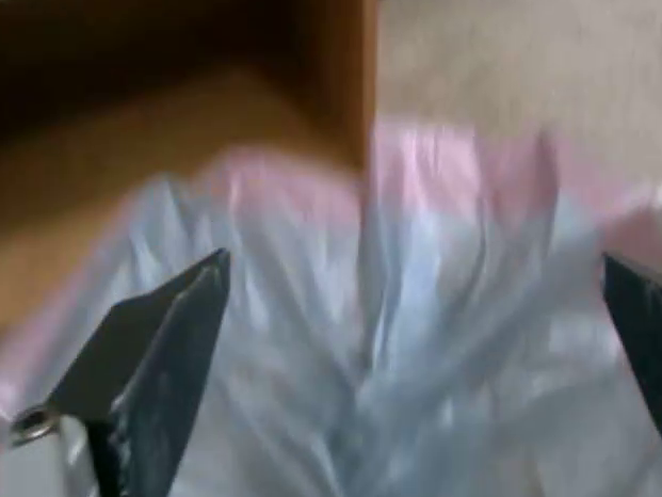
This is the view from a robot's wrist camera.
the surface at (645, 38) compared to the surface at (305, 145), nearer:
the surface at (305, 145)
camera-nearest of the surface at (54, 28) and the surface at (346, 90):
the surface at (346, 90)
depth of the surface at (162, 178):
53.2 centimeters
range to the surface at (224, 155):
54.5 centimeters
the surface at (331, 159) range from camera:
53.9 centimeters
